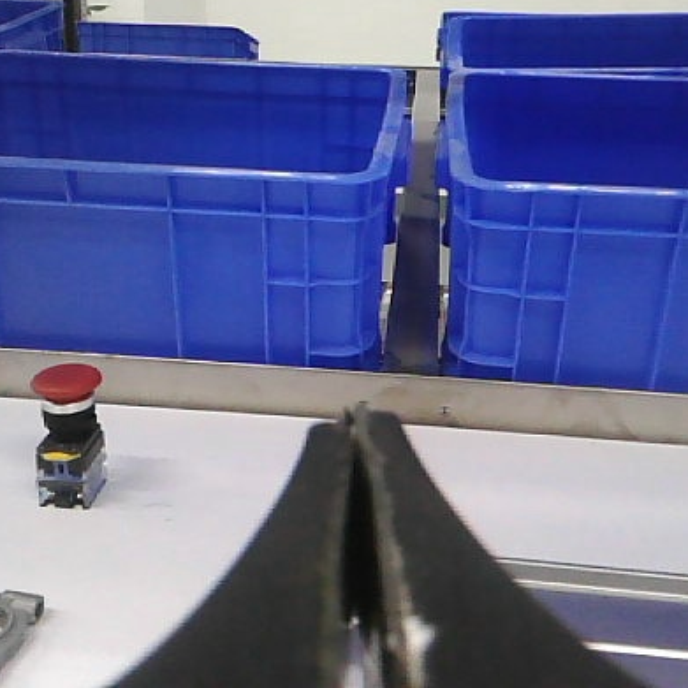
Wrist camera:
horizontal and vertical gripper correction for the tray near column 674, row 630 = 6 inches to the right, 9 inches down
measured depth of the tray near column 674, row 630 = 16 inches
